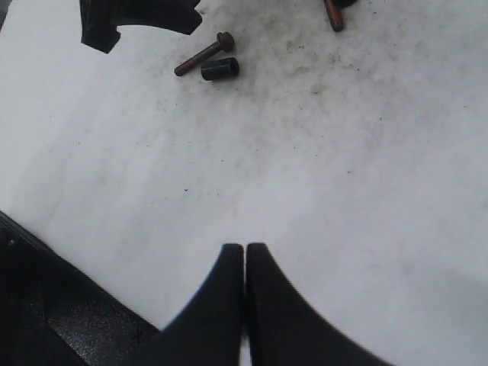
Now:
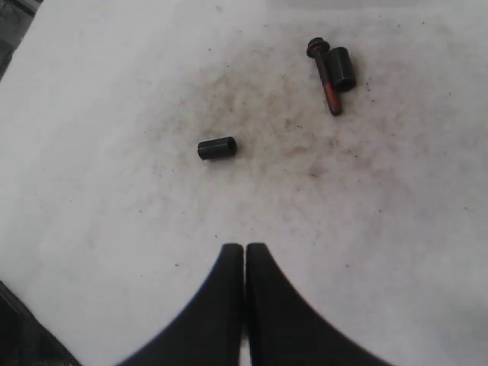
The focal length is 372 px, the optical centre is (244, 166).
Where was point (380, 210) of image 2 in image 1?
[382, 119]
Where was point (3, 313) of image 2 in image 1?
[23, 250]
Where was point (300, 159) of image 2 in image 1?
[302, 79]
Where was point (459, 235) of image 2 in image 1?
[458, 133]
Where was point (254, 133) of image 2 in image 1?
[255, 58]
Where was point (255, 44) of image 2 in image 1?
out of view
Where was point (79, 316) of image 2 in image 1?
[96, 245]
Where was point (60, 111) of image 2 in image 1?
[61, 58]
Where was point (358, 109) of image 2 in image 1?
[360, 23]
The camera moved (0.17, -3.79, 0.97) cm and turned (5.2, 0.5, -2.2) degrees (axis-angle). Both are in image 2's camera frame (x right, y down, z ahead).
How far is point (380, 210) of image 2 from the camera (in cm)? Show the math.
Same point in image 1: (382, 119)
Lens distortion: small
With the camera's turn undone = (382, 119) rotated by (-5.2, -0.5, 2.2) degrees = (378, 158)
Shift in y = 158 - 210 = -52 px
Pixels from centre = 158 - 166 = -8 px
Depth = (focal length × move down - pixels from centre × move ahead) / shift = (372 × (-3.79) - (-8) × 0.97) / (-52) = (-1409.88 - (-7.76)) / (-52) = -1402.12 / (-52) = 27.0 cm
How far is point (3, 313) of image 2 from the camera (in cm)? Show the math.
Same point in image 1: (23, 250)
Lens distortion: small
With the camera's turn undone = (23, 250) rotated by (-5.2, -0.5, 2.2) degrees = (9, 278)
Shift in y = 278 - 313 = -35 px
Pixels from centre = 278 - 166 = 112 px
Depth = (focal length × move down - pixels from centre × move ahead) / shift = (372 × (-3.79) - 112 × 0.97) / (-35) = (-1409.88 - 108.64) / (-35) = -1518.52 / (-35) = 43.4 cm
